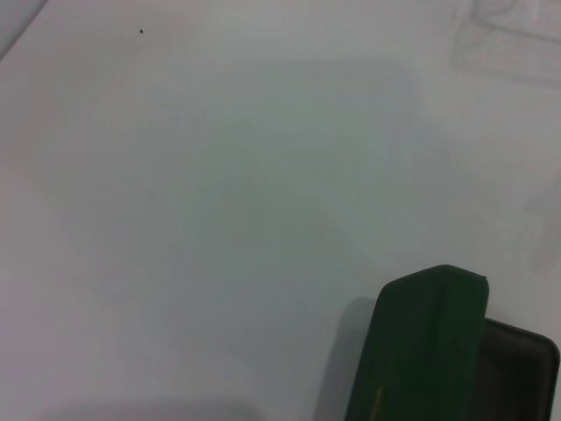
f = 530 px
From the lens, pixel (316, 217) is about 272 millimetres away.
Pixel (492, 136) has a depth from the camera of 280 millimetres.
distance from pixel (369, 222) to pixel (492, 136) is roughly 80 millimetres
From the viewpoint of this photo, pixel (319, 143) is 287 millimetres away.
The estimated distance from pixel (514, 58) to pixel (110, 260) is 243 millimetres.
